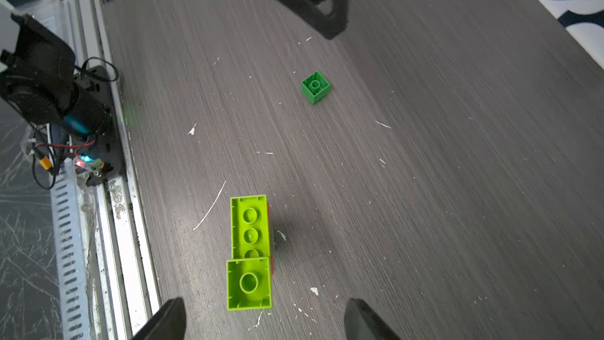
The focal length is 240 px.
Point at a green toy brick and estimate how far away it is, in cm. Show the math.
Pixel: (250, 288)
Edge pixels: (227, 285), (271, 282)
Size in the image = sqrt((271 - 227)^2 + (285 - 282)^2) = 44 px
Real size: about 3.2 cm
Distance from the camera = focal length * real size / size in the image = 240 * 3.2 / 44 = 17.5 cm
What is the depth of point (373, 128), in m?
0.35
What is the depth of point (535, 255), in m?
0.29
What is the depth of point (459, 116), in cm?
34.5
